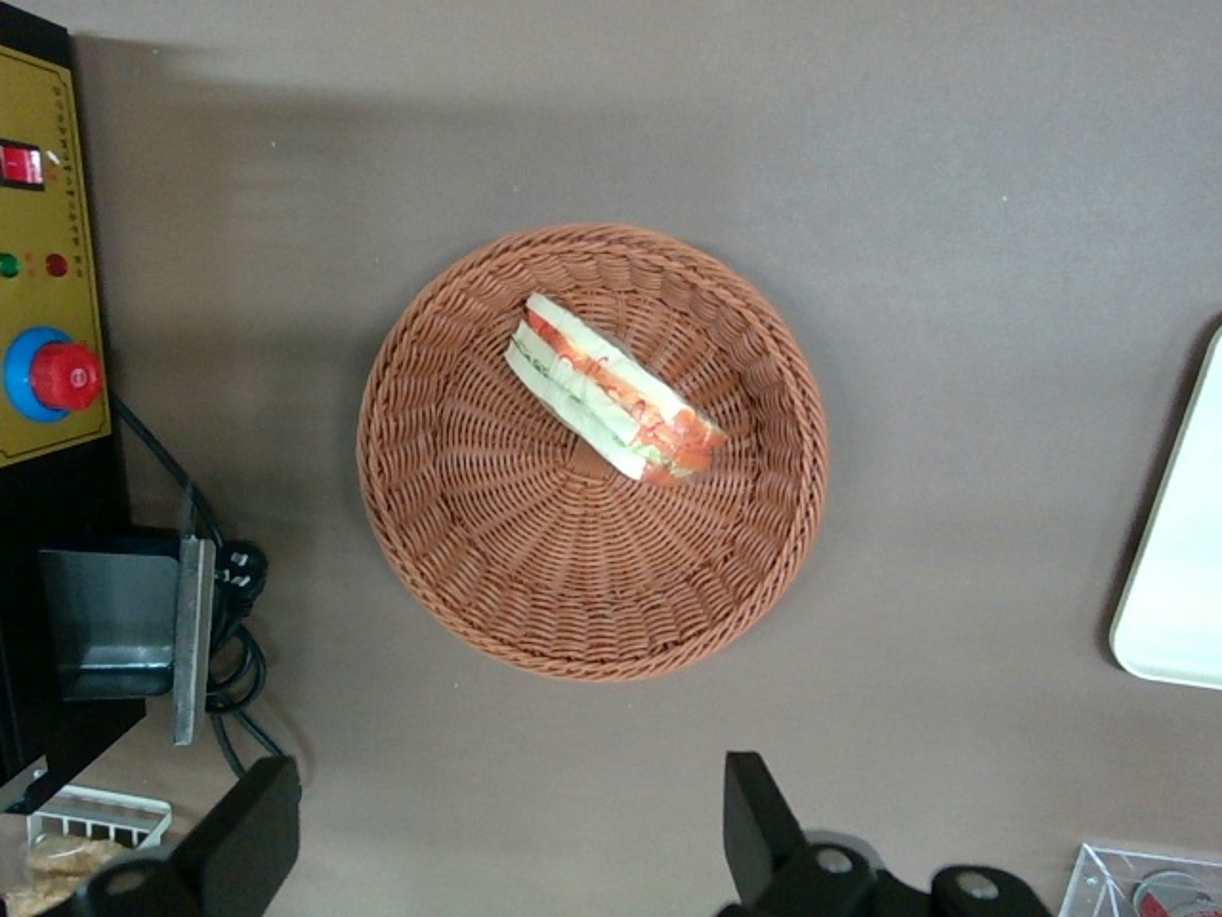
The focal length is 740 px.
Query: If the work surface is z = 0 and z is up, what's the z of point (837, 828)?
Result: 0.0 centimetres.
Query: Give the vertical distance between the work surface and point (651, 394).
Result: 10.1 centimetres.
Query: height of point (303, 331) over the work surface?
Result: 0.0 centimetres.
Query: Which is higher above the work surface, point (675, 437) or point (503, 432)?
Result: Point (675, 437).
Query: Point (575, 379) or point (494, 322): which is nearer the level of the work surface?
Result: Point (494, 322).
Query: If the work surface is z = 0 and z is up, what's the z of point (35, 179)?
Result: 5.3 centimetres.
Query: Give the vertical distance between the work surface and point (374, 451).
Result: 5.9 centimetres.
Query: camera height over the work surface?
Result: 50.1 centimetres.
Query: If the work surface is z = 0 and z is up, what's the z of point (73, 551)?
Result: 7.1 centimetres.
